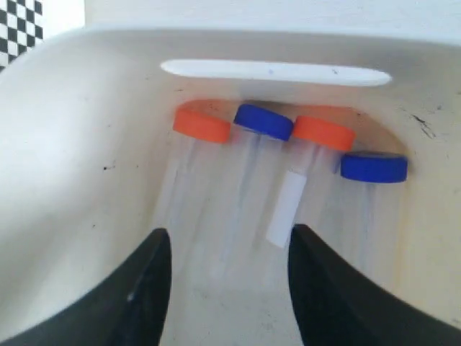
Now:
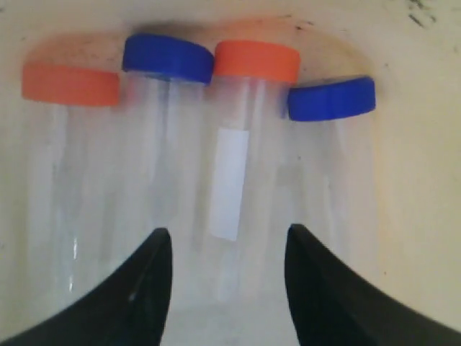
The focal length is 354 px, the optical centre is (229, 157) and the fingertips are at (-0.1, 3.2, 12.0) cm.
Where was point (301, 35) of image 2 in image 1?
[360, 119]
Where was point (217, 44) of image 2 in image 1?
[296, 117]
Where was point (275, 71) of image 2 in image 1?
[333, 141]
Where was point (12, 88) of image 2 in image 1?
[167, 121]
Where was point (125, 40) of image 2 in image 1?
[239, 106]
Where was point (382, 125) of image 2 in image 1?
[411, 194]
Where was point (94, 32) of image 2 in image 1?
[221, 98]
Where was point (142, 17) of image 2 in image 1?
[253, 94]
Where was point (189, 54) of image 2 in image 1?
[276, 121]
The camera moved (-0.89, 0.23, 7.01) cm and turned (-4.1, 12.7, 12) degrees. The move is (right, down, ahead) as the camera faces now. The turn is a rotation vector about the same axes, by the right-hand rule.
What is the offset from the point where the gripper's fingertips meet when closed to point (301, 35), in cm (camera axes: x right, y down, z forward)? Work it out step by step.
Match in image 1: (360, 119)
Lens distortion: small
Without the rotation = (360, 119) rotated by (4.1, -12.7, -12) degrees = (265, 78)
Parallax in y = 78 - 35 = 43 px
Pixels from centre = 78 - 157 = -79 px
Depth = (focal length × move down - pixels from centre × move ahead) / parallax = (354 × 0.23 - (-79) × 7.01) / 43 = (81.42 - (-553.79)) / 43 = 635.21 / 43 = 14.8 cm
Right of the camera = (x - centre x) × depth / focal length = (301 - 229) × 14.8 / 354 = 3.0 cm
Down from the camera = (y - centre y) × depth / focal length = (35 - 157) × 14.8 / 354 = -5.1 cm
From the fingertips = (right, down, depth) - fingertips = (3.0, -5.1, 14.8) - (-0.1, 3.2, 12.0) = (3.1, -8.3, 2.8) cm
Between the fingers? no
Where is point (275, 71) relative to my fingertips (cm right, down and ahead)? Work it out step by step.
Match in image 1: (333, 141)
Lens distortion: small
Without the rotation = (333, 141) rotated by (4.1, -12.7, -12) degrees = (245, 104)
Parallax in y = 104 - 71 = 33 px
Pixels from centre = 104 - 157 = -53 px
Depth = (focal length × move down - pixels from centre × move ahead) / parallax = (354 × 0.23 - (-53) × 7.01) / 33 = (81.42 - (-371.53)) / 33 = 452.95 / 33 = 13.7 cm
Right of the camera = (x - centre x) × depth / focal length = (275 - 229) × 13.7 / 354 = 1.8 cm
Down from the camera = (y - centre y) × depth / focal length = (71 - 157) × 13.7 / 354 = -3.3 cm
From the fingertips = (right, down, depth) - fingertips = (1.8, -3.3, 13.7) - (-0.1, 3.2, 12.0) = (1.9, -6.5, 1.7) cm
Between the fingers? no
